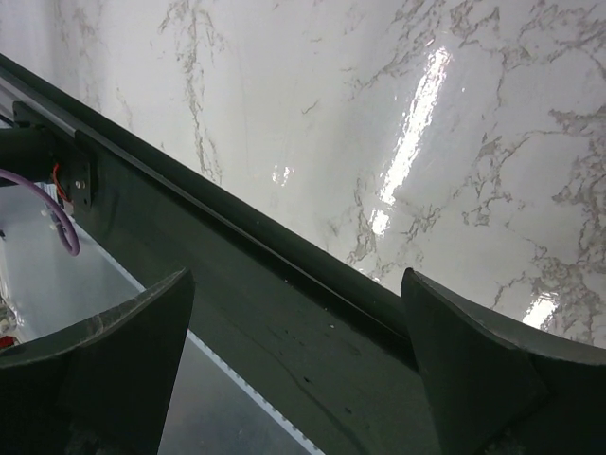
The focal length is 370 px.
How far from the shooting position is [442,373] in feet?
0.352

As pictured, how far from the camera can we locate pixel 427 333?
119 mm

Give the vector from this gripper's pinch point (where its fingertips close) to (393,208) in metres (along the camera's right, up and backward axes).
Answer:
(0.051, 0.032, -0.050)

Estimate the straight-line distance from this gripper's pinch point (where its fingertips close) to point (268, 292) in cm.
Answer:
12.8

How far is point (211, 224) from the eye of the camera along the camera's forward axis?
0.298 metres

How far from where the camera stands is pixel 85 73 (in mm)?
362

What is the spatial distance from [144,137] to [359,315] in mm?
240

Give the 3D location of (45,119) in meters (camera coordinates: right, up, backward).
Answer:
(-0.302, 0.128, -0.433)

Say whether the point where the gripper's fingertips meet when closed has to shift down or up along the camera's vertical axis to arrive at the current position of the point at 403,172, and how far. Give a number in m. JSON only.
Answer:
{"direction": "up", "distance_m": 0.049}

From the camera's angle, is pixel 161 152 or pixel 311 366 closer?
pixel 311 366

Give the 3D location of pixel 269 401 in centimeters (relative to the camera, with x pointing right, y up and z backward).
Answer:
(-2.6, -14.1, -30.0)

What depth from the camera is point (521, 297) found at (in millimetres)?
171

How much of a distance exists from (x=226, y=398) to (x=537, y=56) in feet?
1.122

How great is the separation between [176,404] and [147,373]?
0.355 m

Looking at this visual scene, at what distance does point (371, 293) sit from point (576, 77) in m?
0.142

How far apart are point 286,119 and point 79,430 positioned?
191 mm

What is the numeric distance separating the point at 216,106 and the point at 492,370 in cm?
23.9

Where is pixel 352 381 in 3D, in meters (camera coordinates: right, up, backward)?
(0.034, -0.101, -0.243)

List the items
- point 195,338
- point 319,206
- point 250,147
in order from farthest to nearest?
point 195,338 > point 250,147 > point 319,206

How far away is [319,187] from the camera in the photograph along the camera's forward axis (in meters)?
0.225

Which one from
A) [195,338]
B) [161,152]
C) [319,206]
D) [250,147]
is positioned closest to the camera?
[319,206]

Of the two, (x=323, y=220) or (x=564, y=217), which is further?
(x=323, y=220)

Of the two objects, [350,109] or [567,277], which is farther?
[350,109]

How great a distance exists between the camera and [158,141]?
0.315 meters

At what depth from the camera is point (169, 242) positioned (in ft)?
1.104

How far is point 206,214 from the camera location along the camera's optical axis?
0.997ft

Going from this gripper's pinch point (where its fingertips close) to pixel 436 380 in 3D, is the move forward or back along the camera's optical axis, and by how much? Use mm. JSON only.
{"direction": "back", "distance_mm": 37}
